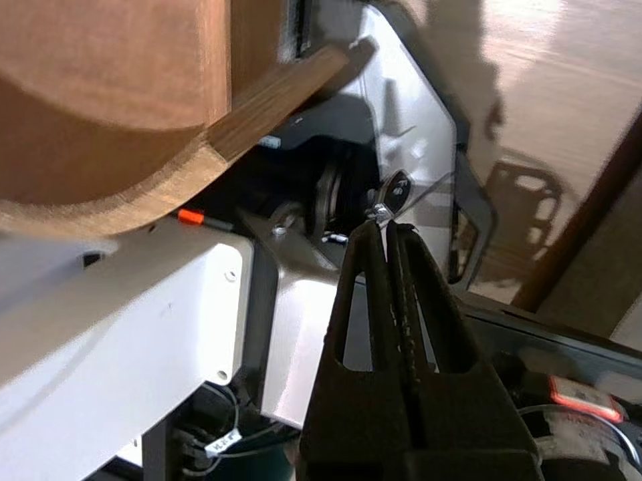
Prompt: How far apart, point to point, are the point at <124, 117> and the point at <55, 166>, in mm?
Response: It comes to 58 millimeters.

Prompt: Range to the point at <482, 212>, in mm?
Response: The depth is 569 millimeters.

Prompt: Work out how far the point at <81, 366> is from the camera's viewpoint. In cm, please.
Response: Roughly 22.9 centimeters.

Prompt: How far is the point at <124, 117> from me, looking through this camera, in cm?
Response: It's roughly 30.2 centimeters from the lens.

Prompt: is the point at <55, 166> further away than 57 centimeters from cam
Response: no

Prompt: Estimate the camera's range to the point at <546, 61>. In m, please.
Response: It's 0.653 meters away.

